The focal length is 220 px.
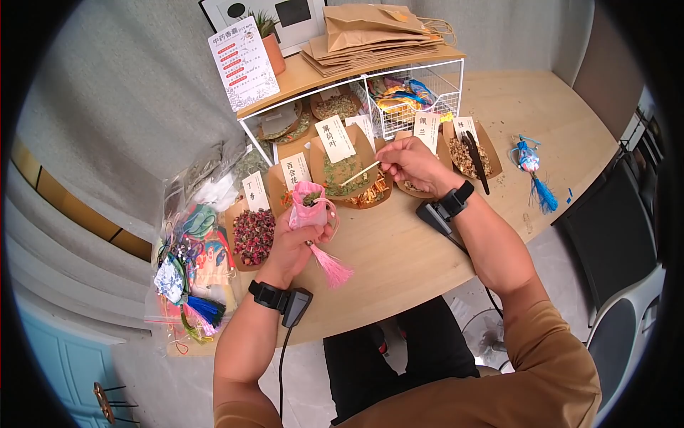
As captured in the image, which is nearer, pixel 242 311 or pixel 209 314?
pixel 242 311

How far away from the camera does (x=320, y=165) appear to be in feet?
1.431

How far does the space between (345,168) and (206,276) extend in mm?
367

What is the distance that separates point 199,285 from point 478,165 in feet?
2.072

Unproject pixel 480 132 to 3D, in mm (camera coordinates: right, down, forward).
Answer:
(339, -193, 417)

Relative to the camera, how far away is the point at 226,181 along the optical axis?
1.700 ft

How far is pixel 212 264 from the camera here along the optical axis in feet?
1.293

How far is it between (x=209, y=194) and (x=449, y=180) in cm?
55.4

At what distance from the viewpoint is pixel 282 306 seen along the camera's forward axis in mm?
320

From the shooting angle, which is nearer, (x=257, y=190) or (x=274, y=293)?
(x=274, y=293)

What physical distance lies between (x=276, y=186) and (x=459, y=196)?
13.94 inches

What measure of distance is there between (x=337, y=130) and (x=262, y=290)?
0.345 meters

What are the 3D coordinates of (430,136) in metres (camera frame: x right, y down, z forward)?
(0.203, -0.168, 0.432)

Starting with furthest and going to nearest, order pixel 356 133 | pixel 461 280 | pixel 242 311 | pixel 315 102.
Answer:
pixel 315 102 > pixel 356 133 > pixel 461 280 > pixel 242 311

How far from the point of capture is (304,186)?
342 mm

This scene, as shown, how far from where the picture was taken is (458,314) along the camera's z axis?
877 millimetres

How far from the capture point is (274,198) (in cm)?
43.6

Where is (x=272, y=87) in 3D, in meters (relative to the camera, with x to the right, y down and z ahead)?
(-0.121, -0.231, 0.341)

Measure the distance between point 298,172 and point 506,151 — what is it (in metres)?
0.513

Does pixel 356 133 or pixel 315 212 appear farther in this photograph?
pixel 356 133

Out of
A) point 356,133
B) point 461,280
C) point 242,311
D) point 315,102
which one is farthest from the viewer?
point 315,102

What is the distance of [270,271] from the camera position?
31.8 centimetres

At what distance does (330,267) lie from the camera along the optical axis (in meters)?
0.374
